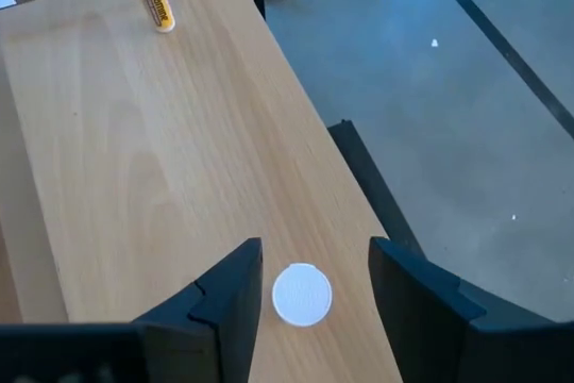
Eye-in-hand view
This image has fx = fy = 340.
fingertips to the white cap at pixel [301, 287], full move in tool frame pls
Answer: 0.6 centimetres to the left, then 3.5 centimetres down, then 3.0 centimetres forward
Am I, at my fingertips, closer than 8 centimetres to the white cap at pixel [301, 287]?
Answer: yes
